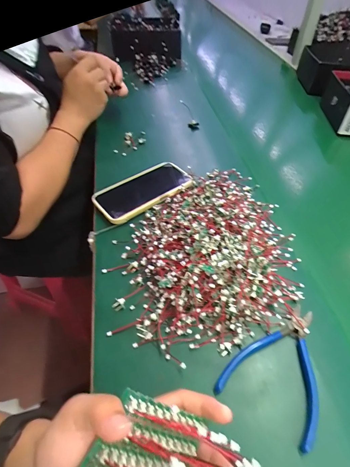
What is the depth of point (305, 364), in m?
0.300
